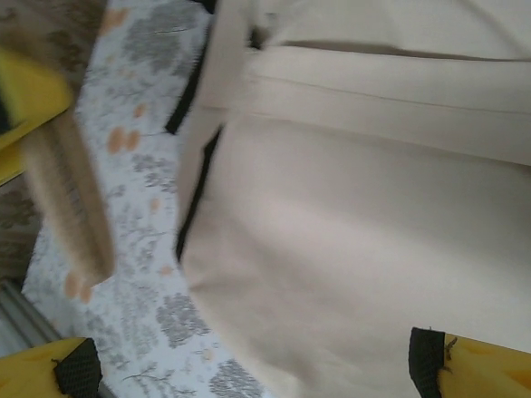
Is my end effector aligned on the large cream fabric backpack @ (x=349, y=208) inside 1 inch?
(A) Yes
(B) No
(B)
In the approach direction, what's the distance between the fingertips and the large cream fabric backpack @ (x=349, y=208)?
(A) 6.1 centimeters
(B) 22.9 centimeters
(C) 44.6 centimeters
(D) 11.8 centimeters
(D)
